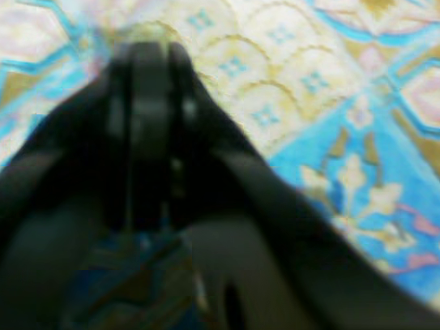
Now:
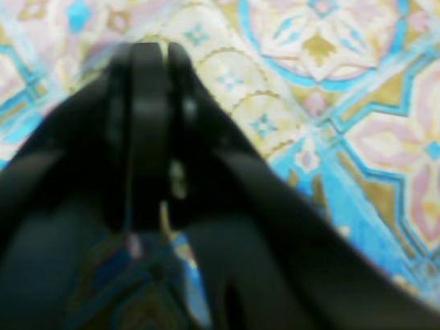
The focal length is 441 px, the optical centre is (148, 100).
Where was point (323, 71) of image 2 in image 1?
[381, 26]
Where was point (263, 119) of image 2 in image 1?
[314, 75]
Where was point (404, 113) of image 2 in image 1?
out of view
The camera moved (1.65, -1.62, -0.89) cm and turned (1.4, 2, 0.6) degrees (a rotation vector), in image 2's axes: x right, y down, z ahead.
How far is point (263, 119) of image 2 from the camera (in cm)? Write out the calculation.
Match in image 1: (314, 75)
Lens distortion: small
Corrected for the turn = (314, 75) rotated by (-1.4, -2, -0.6) degrees = (296, 84)
Disparity in y = 84 - 119 = -35 px
Pixels from centre = 84 - 100 = -16 px
Depth = (focal length * move down - pixels from centre * move ahead) / disparity = (441 * (-1.62) - (-16) * (-0.89)) / (-35) = (-714.42 - 14.24) / (-35) = -728.66 / (-35) = 20.8 cm
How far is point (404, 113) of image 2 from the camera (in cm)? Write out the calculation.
Match in image 1: out of view, so can't triangulate
Estimated depth ≈ 21.7 cm
